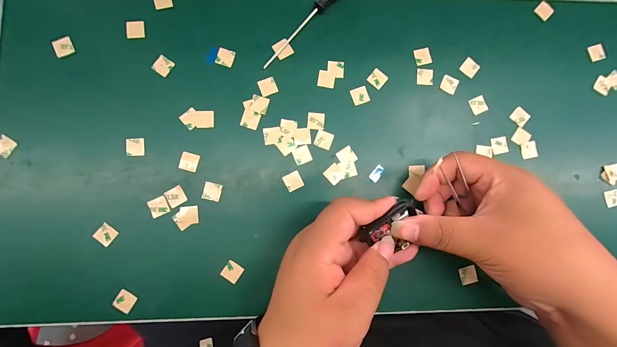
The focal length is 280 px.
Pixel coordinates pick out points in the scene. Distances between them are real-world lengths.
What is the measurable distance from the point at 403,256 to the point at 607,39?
0.302 metres

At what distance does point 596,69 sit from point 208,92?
37.7 centimetres

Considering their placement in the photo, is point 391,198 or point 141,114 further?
point 141,114

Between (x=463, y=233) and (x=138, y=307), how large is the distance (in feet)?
0.867

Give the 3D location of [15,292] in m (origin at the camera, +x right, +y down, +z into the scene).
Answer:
(-0.242, 0.098, 0.231)

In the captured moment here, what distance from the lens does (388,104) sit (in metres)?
0.263

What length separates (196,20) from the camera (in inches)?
10.04

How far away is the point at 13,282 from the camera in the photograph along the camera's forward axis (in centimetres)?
23.1

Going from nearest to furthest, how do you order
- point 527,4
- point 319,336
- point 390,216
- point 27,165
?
point 319,336 < point 390,216 < point 27,165 < point 527,4

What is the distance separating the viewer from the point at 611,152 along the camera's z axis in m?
0.269

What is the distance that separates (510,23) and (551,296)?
0.822 feet

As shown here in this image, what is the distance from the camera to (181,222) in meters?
0.242

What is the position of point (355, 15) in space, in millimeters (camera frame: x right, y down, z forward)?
(44, -148, 262)

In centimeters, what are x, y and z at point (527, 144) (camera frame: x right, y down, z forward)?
(20.8, -2.7, 26.5)

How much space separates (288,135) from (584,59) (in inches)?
11.96

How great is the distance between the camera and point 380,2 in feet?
0.872

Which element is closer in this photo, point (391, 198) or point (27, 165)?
point (391, 198)

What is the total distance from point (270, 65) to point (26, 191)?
23.2 centimetres

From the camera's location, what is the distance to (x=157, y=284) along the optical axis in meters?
0.239

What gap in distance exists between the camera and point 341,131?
0.257m

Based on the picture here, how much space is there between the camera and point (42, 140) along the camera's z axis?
0.787 ft

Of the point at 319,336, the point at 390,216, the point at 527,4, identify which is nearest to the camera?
the point at 319,336

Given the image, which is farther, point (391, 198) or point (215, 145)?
point (215, 145)
